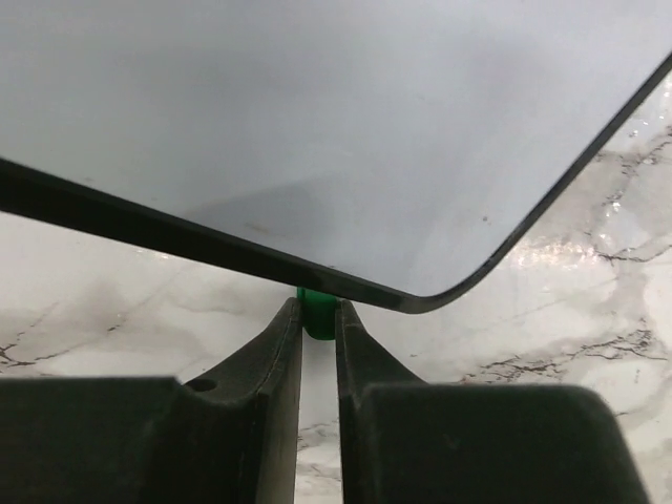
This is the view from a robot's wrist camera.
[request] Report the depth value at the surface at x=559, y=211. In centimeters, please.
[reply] 14.4 cm.
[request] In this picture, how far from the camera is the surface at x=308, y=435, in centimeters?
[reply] 17.0 cm.
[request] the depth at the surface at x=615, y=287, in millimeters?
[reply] 153 mm.
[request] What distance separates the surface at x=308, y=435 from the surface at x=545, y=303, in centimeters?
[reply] 10.8 cm.
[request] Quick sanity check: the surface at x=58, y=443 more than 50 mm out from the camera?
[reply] No.
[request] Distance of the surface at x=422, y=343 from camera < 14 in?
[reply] Yes.
